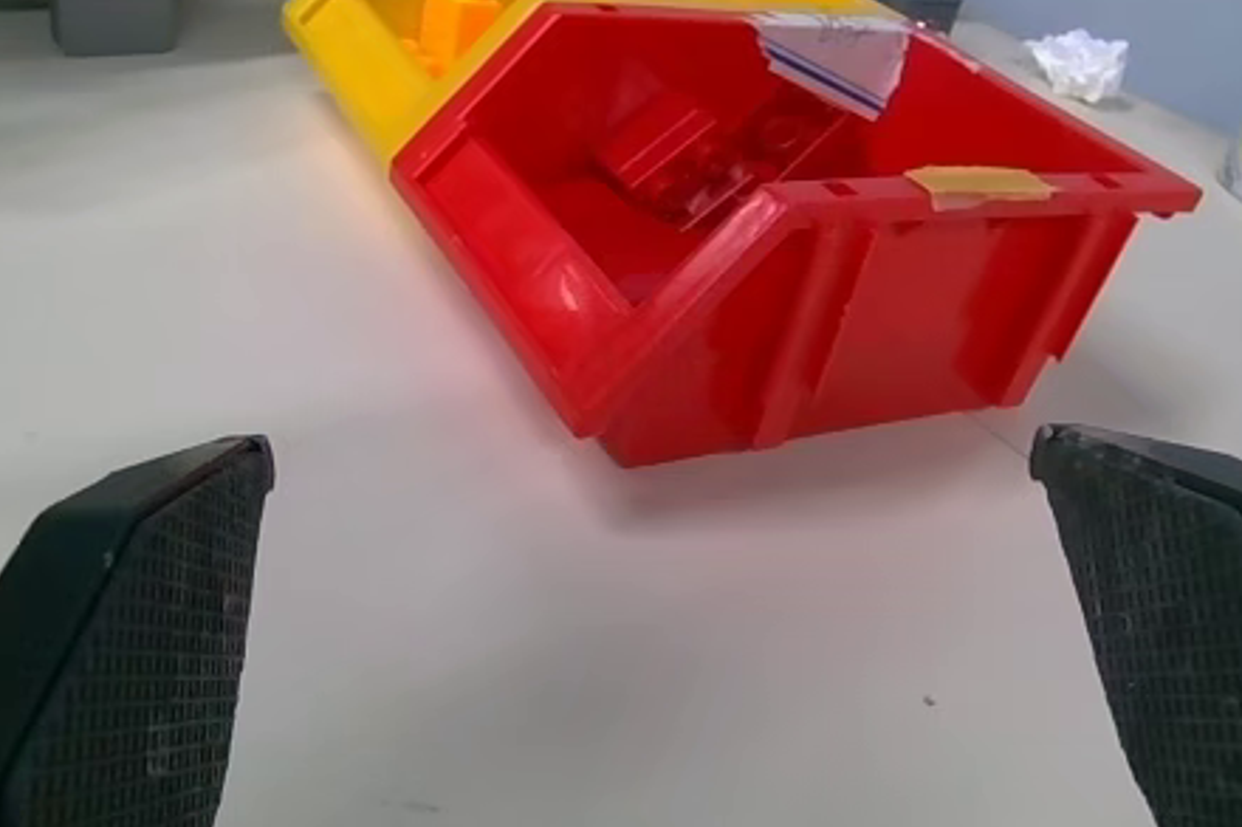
Input: What's the red bin @ x=684, y=213's width? Use cm. Reply in plain English.
Output: The red bin @ x=684, y=213 has a width of 18.6 cm.
